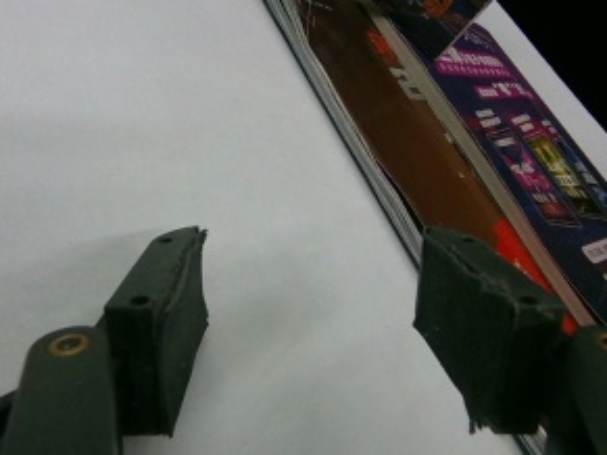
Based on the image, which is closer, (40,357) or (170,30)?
(40,357)

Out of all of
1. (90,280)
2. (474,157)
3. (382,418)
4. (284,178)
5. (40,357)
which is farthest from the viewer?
(474,157)

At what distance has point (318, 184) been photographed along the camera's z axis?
17.0cm

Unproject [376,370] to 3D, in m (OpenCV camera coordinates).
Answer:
(0.022, 0.043, 0.138)

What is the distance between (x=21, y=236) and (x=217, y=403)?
60 mm

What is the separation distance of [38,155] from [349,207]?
0.346ft

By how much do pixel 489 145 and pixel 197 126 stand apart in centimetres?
17.8

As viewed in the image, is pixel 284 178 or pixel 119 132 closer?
pixel 119 132

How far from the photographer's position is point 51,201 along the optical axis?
0.354 feet

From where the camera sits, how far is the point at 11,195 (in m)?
0.103

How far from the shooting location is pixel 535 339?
7.0 centimetres

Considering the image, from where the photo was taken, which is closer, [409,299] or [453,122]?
[409,299]

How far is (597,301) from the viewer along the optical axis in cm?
23.2

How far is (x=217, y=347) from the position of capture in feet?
0.371

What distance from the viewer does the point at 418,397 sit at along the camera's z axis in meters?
0.142

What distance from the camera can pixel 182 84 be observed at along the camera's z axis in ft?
0.517

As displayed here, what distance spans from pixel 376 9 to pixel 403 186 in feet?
0.489

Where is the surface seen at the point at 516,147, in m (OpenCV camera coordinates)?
(0.128, -0.049, 0.281)

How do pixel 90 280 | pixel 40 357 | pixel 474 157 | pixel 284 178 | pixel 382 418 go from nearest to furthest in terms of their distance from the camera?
pixel 40 357, pixel 90 280, pixel 382 418, pixel 284 178, pixel 474 157

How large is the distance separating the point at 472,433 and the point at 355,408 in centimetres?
4.4

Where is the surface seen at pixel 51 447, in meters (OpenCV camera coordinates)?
(-0.026, 0.023, 0.045)

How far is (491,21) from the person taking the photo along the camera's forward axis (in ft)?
1.522

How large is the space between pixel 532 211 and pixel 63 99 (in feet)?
0.742
